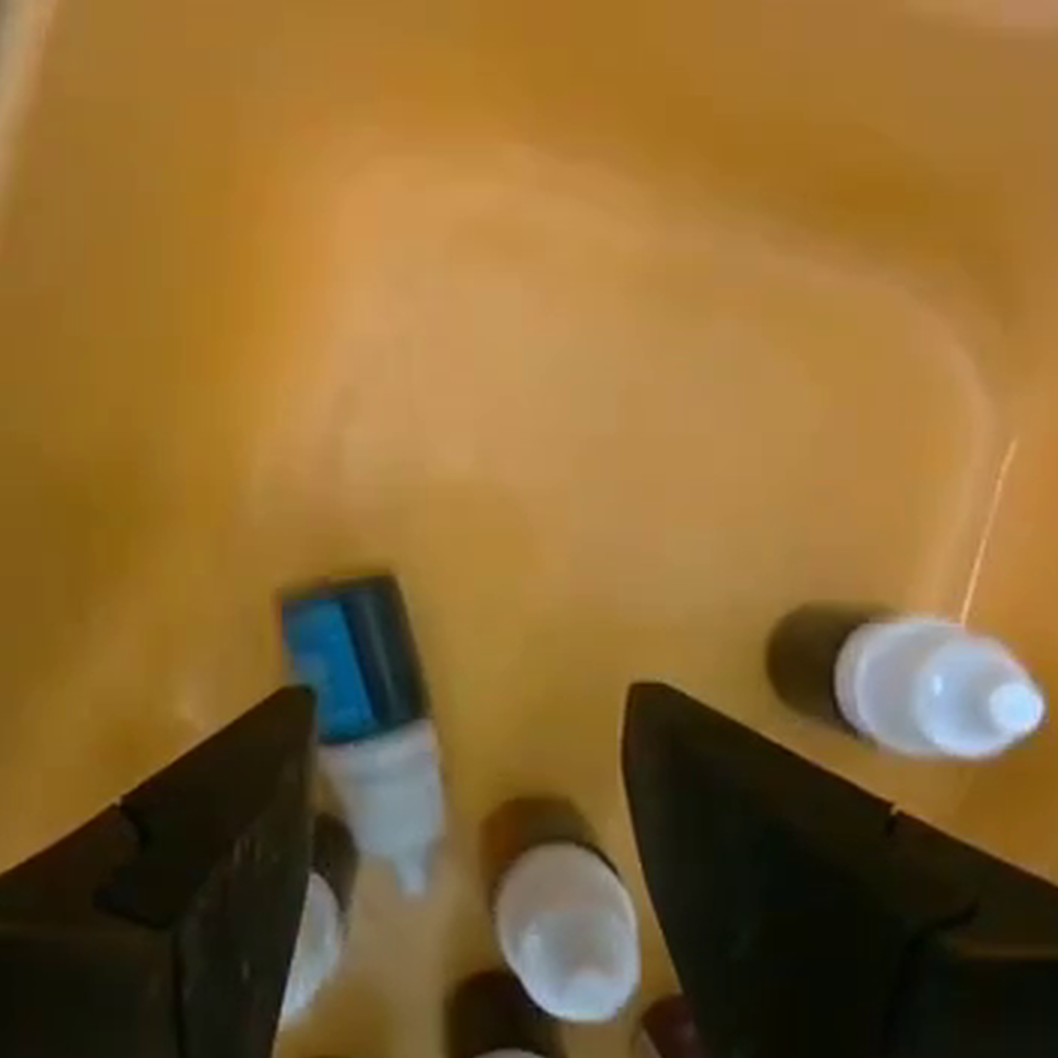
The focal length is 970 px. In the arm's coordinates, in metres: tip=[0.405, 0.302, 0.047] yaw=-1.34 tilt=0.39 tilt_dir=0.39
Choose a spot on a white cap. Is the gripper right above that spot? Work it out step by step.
White cap: pixel (561, 912)
Spot straight below the gripper: (470, 681)
Offset right in the picture ≈ 0.010 m
Offset up in the picture ≈ -0.024 m
Picture right, in the arm's axes = (cos(yaw), sin(yaw)) = (cos(-1.34), sin(-1.34)) = (0.229, -0.973)
Picture up, in the arm's axes = (-sin(yaw), cos(yaw)) = (0.973, 0.229)
Move = offset right × picture right + offset up × picture up = 0.010 × (0.229, -0.973) + (-0.024) × (0.973, 0.229) = (-0.021, -0.015) m
Target = tip + move = (0.405, 0.302) + (-0.021, -0.015) = (0.384, 0.287) m
Length of the move = √((-0.021)² + (-0.015)²) = 0.026 m
Lined up (within 0.02 m)? 0.026 ≥ 0.02, so no
